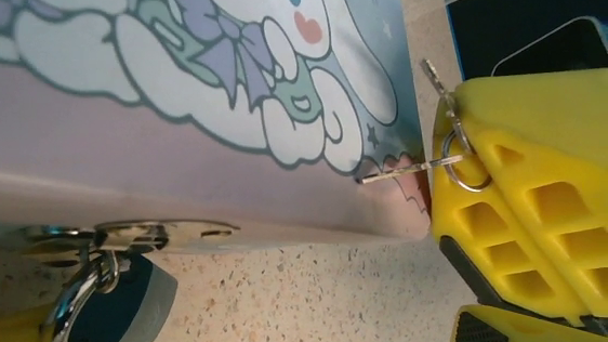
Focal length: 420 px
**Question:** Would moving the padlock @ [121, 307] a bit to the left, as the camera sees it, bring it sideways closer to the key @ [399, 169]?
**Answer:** no

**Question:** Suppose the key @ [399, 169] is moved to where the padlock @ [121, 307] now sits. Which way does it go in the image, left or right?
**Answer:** left

